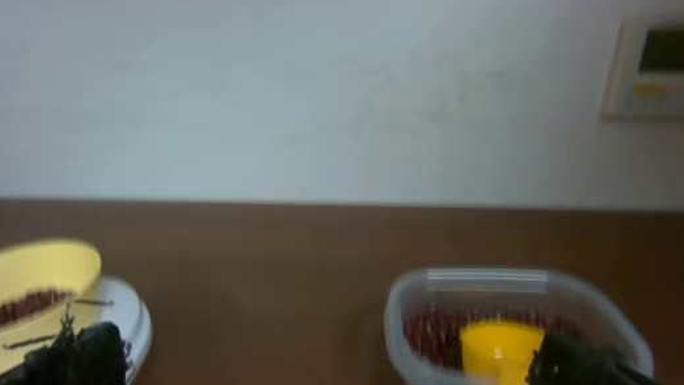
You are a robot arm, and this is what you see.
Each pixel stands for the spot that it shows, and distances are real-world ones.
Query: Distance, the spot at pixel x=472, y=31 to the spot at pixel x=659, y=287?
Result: About 36.3 cm
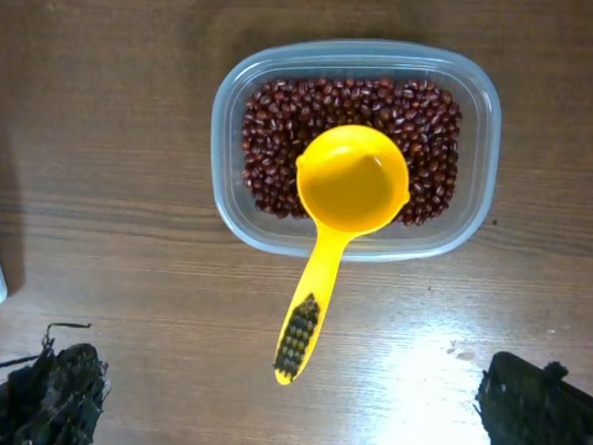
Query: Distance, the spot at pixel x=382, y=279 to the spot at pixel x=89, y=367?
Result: About 25.5 cm
